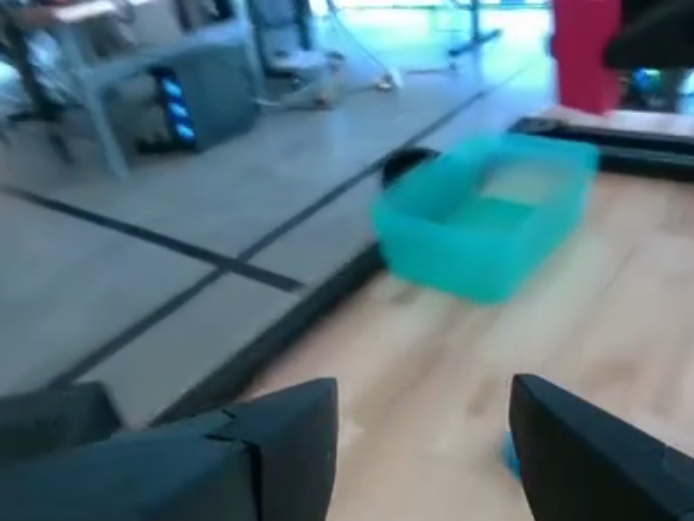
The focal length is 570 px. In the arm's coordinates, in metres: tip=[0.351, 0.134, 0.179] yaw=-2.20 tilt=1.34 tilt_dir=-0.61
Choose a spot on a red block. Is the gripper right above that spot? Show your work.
Red block: at (582, 23)
Spot straight below the gripper: below the image
Gap right in the image ≈ 0.093 m
Gap up in the image ≈ 0.215 m
Image right, in the arm's axes = (cos(yaw), sin(yaw)) = (cos(-2.20), sin(-2.20)) = (-0.589, -0.808)
Image up, in the arm's axes = (-sin(yaw), cos(yaw)) = (0.808, -0.589)
Move = gap right * image right + gap up * image up = 0.093 * (-0.589, -0.808) + 0.215 * (0.808, -0.589) = (0.119, -0.202) m
New position = tip + move = (0.351, 0.134) + (0.119, -0.202) = (0.470, -0.068) m
Length of the move = sqrt(0.119^2 + (-0.202)^2) = 0.234 m
Lined up (within 0.02 m)? 0.234 >= 0.02, so no
